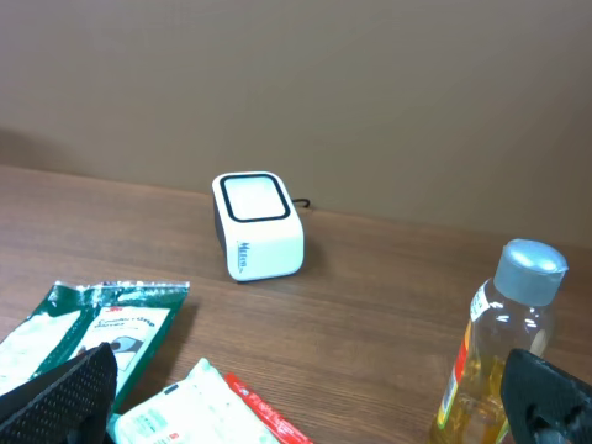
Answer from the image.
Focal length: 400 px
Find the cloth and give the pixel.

I'd need a view that shows the cloth, and this one doesn't.

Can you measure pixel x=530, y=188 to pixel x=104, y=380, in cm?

Straight line: 61.1 cm.

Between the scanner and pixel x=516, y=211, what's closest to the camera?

The scanner is closer.

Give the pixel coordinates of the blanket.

I can't find the blanket in this picture.

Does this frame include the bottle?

Yes

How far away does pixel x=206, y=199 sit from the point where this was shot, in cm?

65.1 cm from the camera.

